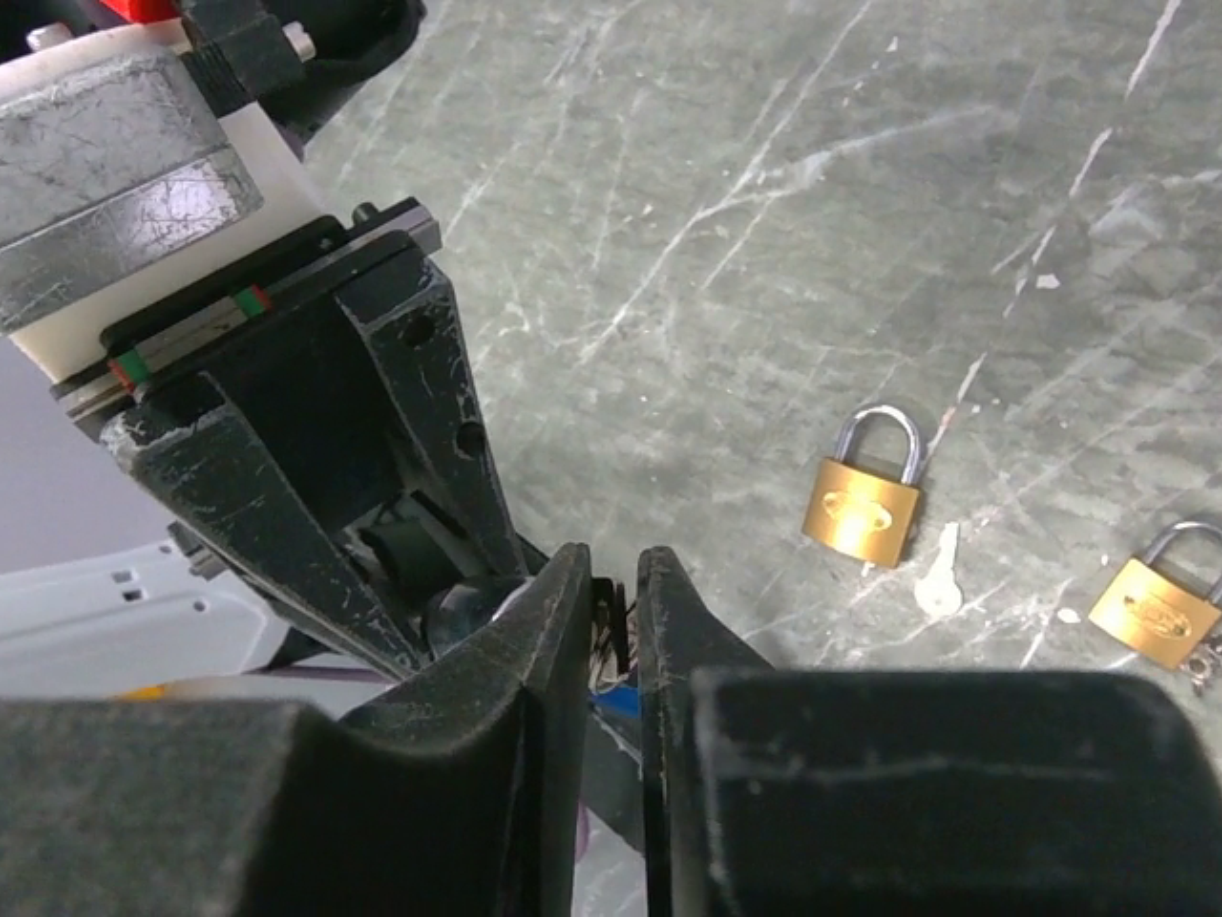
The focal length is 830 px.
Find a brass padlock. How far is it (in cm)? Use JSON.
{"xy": [860, 511], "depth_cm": 38.4}
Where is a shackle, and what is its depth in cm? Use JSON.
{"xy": [1175, 530], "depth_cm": 32.4}
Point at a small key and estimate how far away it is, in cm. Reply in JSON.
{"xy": [1201, 667], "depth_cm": 32.7}
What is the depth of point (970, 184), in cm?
36.1
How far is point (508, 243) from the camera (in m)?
0.504
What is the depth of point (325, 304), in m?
0.161
